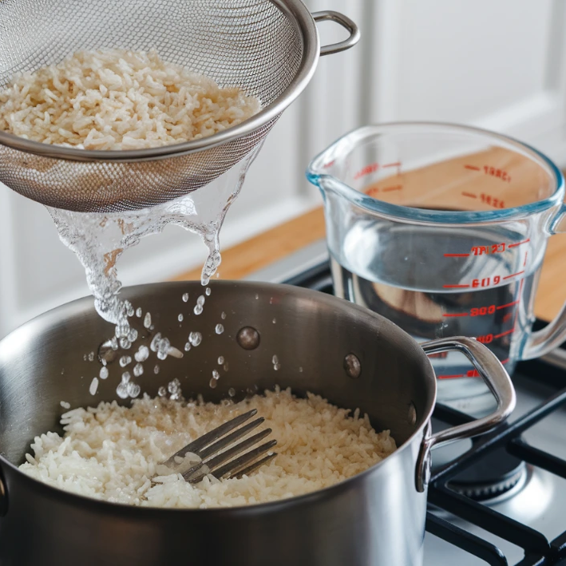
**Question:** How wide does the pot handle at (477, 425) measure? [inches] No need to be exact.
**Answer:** 3 inches.

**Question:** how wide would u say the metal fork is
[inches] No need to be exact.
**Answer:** 1 inch.

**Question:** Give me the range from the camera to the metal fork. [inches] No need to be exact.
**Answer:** 31 inches.

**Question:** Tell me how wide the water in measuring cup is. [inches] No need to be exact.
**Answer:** 5 inches.

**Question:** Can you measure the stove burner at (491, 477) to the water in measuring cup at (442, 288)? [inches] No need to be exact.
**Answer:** 5 inches.

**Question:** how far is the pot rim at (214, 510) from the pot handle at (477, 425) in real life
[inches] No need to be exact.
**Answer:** 5 inches.

